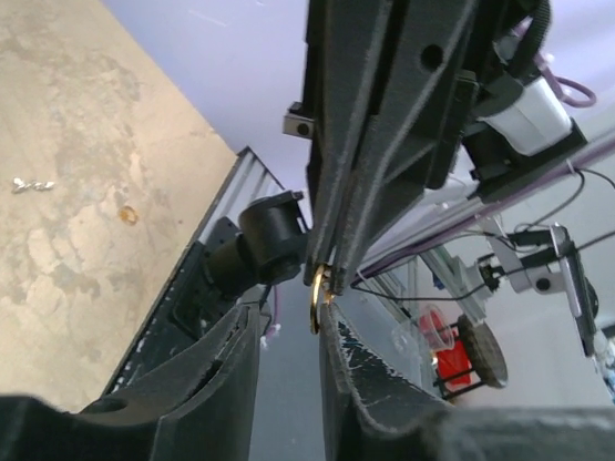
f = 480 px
Input: Depth estimate for pixel 361,141, please.
(A) 66.6 centimeters
(B) 138.4 centimeters
(C) 15.5 centimeters
(D) 32.1 centimeters
Output: (C)
Input: So how far away from us is pixel 525,164 in this picture?
(A) 200.6 centimeters
(B) 43.8 centimeters
(C) 93.8 centimeters
(D) 429.0 centimeters
Output: (B)
Input: Pixel 354,122 and pixel 557,320: which of them is farther from the lens?
(A) pixel 354,122
(B) pixel 557,320
Output: (B)
Input: Need depth of pixel 79,187 from the camera.
(A) 226.4 centimeters
(B) 105.5 centimeters
(C) 49.2 centimeters
(D) 22.9 centimeters
Output: (C)
Input: what is distance of pixel 161,263 to the camera
(A) 53.5 centimeters
(B) 25.2 centimeters
Output: (A)
Input: What's the length of the vector from pixel 361,141 to pixel 525,164?
(A) 12.9 centimeters
(B) 34.0 centimeters
(C) 21.0 centimeters
Output: (B)
Input: Please tell me the depth of pixel 200,301 as seen from the camera.
(A) 54.2 centimeters
(B) 36.1 centimeters
(C) 16.0 centimeters
(D) 24.0 centimeters
Output: (A)
